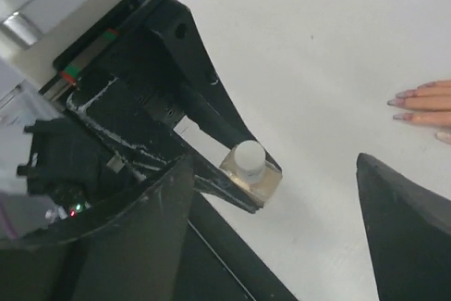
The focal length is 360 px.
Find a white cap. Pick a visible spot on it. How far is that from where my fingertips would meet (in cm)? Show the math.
Where the fingertips would meet: pixel (275, 163), depth ~ 14.9 cm
White cap: pixel (249, 153), depth ~ 17.8 cm
Ahead = object depth - fingertip depth = 17.8 - 14.9 = 2.9 cm
Right of the fingertips ~ -1.3 cm
Down from the fingertips ~ -0.2 cm
Distance = sqrt(ahead**2 + right**2 + down**2) = sqrt(2.9**2 + (-1.3)**2 + (-0.2)**2) = 3.2 cm
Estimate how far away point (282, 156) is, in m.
0.471
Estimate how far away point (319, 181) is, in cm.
44.5
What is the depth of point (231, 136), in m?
0.211
